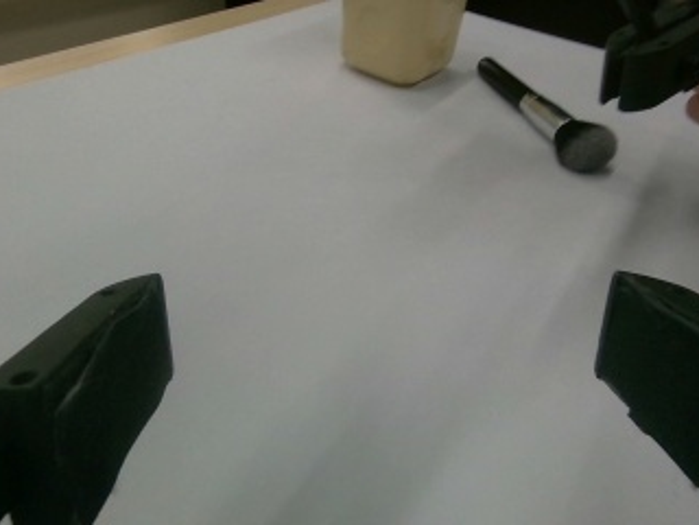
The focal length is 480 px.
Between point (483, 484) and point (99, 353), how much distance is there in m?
0.143

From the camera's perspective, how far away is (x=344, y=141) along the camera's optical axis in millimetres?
323

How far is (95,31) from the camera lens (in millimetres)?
1382

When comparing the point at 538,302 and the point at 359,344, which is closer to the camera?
the point at 359,344

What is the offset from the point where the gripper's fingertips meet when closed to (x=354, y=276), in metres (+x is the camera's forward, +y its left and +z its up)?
(0.117, 0.004, 0.001)

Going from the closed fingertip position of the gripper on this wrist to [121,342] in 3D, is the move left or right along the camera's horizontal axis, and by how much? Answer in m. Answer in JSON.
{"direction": "left", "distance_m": 0.042}

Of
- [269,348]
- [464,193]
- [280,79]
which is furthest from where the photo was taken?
[280,79]

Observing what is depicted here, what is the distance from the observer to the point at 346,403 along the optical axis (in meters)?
0.182

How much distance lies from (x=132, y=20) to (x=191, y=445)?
5.378 feet

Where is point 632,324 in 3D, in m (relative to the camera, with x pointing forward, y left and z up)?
(0.084, -0.049, -0.011)

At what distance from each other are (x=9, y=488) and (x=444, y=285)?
197 millimetres

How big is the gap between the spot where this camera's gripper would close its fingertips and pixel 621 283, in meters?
0.051

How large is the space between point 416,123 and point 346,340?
20.4cm

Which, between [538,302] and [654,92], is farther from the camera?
[538,302]

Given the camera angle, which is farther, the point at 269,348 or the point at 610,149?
the point at 610,149

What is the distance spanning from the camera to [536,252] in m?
0.257

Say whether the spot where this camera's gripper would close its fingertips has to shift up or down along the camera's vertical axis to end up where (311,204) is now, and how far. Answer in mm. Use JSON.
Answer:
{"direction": "up", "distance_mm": 40}

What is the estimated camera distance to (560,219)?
0.922ft

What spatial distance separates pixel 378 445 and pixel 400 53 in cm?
30.4

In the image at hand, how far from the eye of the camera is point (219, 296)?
8.46 inches

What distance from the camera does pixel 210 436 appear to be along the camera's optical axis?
0.168 m

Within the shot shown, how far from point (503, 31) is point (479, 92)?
165 mm

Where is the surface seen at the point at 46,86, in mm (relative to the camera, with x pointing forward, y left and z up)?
(346, 227, 132)

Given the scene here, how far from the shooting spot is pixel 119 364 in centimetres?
7.3

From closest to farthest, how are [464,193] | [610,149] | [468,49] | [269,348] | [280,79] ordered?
[269,348] → [464,193] → [610,149] → [280,79] → [468,49]

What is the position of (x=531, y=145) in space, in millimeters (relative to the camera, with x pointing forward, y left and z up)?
(340, -129, 83)

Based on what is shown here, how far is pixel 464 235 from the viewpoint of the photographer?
0.262 meters
